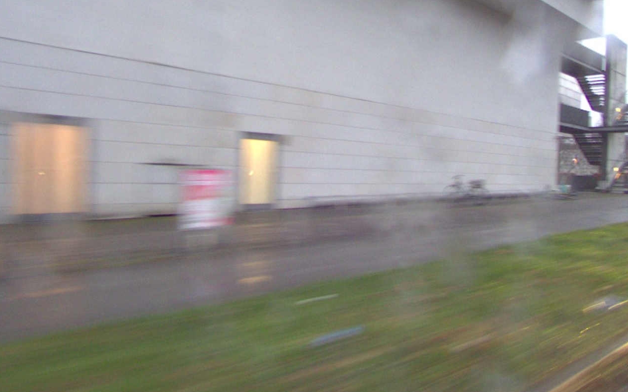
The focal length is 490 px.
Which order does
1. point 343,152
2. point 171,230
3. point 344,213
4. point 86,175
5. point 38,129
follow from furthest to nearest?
point 343,152, point 344,213, point 86,175, point 38,129, point 171,230

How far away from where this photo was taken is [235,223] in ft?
36.0

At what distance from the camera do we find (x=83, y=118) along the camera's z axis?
10696 mm

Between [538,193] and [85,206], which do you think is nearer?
[85,206]

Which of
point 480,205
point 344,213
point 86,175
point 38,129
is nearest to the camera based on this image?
point 38,129

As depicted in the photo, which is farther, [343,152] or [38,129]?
[343,152]

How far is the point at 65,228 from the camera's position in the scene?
9.68 meters

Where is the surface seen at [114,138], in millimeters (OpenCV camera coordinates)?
(-4523, -1250, 11152)

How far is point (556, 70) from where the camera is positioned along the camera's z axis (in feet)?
88.1

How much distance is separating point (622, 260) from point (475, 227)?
459 cm

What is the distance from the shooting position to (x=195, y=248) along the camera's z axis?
7.66 m

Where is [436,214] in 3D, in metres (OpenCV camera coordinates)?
(3.50, 0.51, 14.03)

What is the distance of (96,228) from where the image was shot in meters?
9.79

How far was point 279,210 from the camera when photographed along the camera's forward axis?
45.4 feet

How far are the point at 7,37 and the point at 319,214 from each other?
7.96 metres

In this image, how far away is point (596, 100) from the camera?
1462 inches

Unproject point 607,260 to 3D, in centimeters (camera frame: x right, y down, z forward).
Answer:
(417, 88, 701)

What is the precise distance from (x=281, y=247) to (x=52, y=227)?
4.88m

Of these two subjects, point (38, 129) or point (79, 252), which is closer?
point (79, 252)

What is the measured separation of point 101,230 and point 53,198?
1.87 meters

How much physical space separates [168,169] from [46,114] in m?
2.90

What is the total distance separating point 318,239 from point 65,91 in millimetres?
6219

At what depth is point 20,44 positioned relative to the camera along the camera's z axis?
9.77 metres
